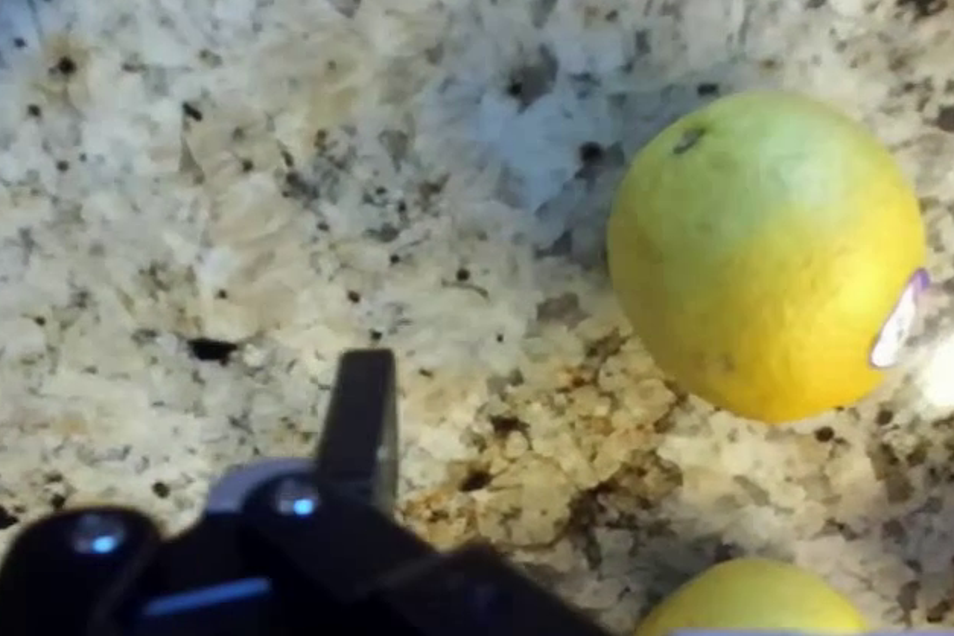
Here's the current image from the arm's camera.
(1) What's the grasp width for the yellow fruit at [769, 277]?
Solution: 5.5 cm.
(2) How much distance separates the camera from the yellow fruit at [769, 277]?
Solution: 18.4 cm.
